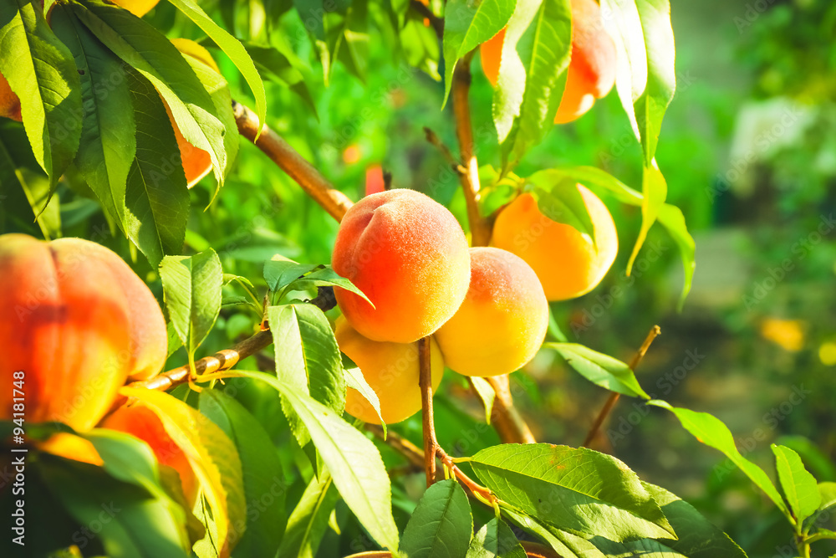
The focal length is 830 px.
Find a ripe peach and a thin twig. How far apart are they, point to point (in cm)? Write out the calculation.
Ripe peach: pixel (400, 265), depth ≈ 39.9 cm
Thin twig: pixel (222, 355), depth ≈ 36.8 cm
Gap in the image plane ≈ 8.8 cm
Depth gap = 39.9 − 36.8 = 3.1 cm
Total distance = √(gap in the image plane² + depth gap²) = √(8.8² + 3.1²) = 9.3 cm
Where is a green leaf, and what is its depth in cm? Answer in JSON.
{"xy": [573, 490], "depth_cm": 39.1}
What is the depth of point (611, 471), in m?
0.391
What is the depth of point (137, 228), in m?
0.377
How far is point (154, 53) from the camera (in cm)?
37.6
